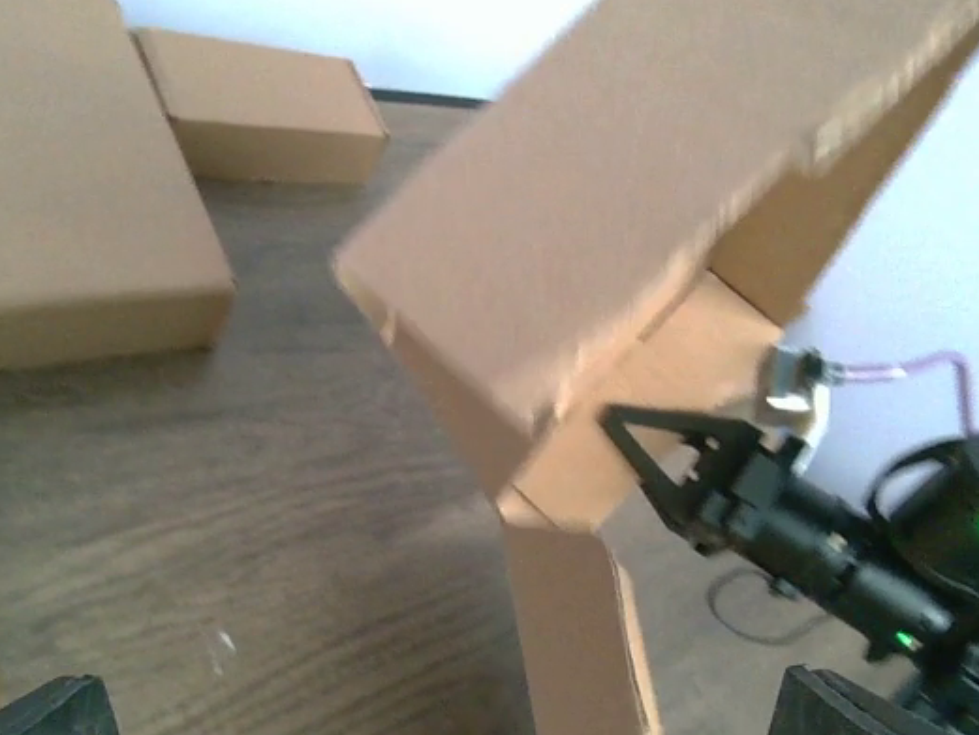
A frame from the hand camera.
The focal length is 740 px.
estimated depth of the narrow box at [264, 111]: 21.8in
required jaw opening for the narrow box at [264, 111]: 4.4in
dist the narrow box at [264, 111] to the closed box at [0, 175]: 8.2in
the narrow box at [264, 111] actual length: 7.1in
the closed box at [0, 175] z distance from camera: 16.1in
